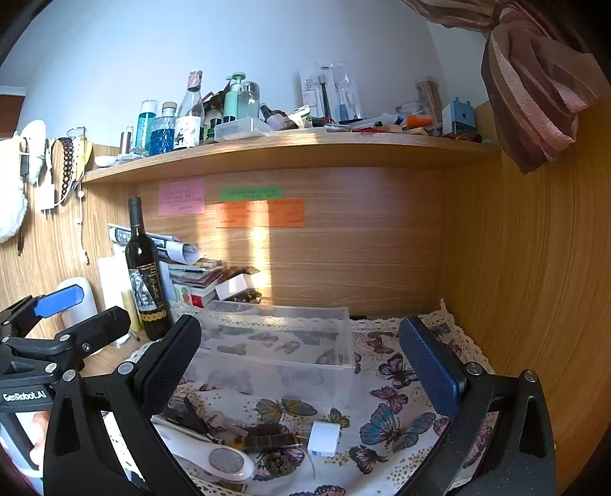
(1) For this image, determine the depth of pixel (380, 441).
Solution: roughly 19.3 cm
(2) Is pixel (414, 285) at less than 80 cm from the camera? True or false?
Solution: true
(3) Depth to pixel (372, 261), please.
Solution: roughly 50.0 cm
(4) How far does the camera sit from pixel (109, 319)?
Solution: roughly 9.5 cm
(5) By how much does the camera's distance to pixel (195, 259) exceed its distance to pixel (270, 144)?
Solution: roughly 23.1 cm
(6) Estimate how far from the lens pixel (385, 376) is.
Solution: roughly 30.6 cm
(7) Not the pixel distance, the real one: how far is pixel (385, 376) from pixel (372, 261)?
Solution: roughly 25.9 cm
